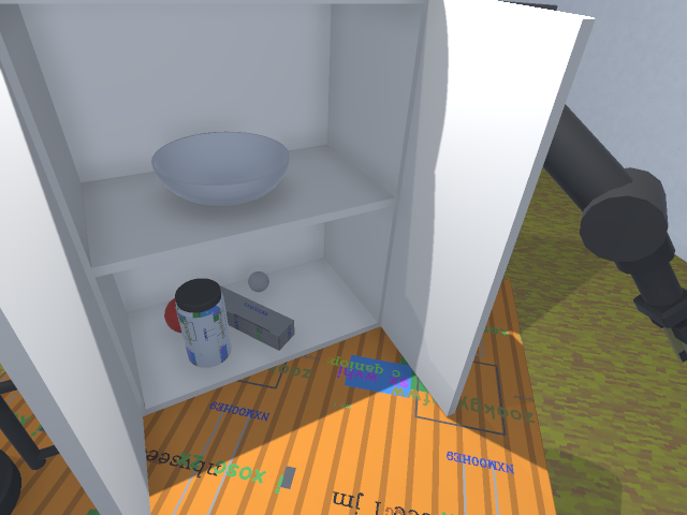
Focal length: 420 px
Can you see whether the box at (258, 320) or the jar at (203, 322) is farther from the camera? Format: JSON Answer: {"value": "box"}
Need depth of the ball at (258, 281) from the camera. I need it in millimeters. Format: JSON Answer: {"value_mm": 782}
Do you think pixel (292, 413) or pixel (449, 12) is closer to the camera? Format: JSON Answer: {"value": "pixel (449, 12)"}
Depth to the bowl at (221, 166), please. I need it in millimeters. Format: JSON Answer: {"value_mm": 634}
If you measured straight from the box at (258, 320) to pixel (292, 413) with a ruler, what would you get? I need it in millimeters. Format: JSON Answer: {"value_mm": 163}
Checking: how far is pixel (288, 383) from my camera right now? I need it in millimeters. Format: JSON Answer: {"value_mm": 658}
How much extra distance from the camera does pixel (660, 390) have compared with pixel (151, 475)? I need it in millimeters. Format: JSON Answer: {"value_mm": 1307}
